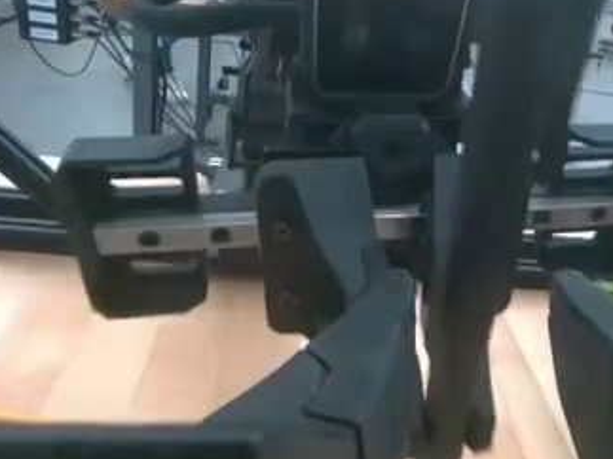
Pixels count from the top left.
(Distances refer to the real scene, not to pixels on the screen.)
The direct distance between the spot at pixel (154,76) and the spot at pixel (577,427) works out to 71 in.
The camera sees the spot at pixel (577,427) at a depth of 3 in.
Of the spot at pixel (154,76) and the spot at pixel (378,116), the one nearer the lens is the spot at pixel (378,116).
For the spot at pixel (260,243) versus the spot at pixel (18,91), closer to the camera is the spot at pixel (260,243).
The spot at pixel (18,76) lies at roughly 133 in from the camera.
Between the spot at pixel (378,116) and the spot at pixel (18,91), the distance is 132 in.
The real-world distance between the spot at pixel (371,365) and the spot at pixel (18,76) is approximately 145 in.
